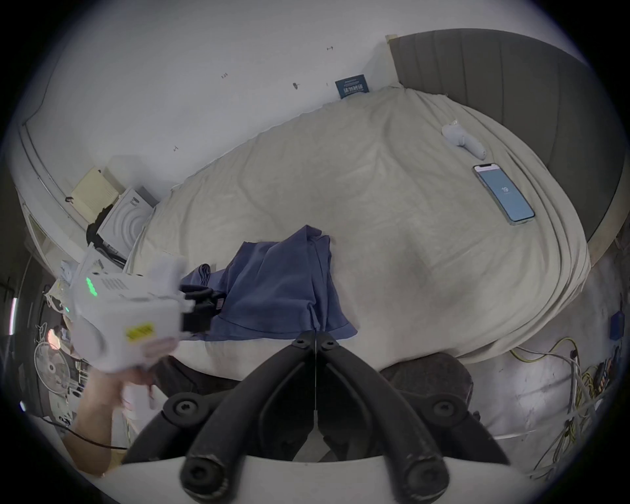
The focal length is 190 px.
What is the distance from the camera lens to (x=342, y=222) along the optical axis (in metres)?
0.306

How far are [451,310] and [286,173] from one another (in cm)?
46.5

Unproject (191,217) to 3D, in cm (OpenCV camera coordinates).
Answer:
(-46.2, -13.1, 59.6)

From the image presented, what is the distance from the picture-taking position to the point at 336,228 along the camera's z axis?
305 millimetres

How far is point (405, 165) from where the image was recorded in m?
0.316

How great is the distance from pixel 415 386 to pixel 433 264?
14.8 cm

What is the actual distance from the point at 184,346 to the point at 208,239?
28.3 cm

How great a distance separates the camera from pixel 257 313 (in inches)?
9.65

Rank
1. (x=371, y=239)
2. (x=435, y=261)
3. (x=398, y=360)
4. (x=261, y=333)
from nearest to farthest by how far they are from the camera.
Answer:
(x=398, y=360) → (x=435, y=261) → (x=261, y=333) → (x=371, y=239)

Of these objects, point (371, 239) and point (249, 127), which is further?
point (249, 127)

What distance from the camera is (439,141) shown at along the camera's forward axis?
0.313 m

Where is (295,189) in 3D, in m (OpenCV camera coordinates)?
(-0.045, -0.143, 0.409)

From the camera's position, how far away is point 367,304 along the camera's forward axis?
224mm

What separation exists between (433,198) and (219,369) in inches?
19.06

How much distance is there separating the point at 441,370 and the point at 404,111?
0.659m

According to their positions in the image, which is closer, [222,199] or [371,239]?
[371,239]

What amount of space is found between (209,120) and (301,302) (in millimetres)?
1328

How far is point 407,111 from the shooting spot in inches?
16.81

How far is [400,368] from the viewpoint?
0.168 m

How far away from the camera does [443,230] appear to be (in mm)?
225

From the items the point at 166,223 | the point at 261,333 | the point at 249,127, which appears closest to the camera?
the point at 261,333

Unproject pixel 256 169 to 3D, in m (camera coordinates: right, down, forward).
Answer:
(-0.198, -0.278, 0.569)

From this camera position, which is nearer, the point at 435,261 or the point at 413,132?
the point at 435,261
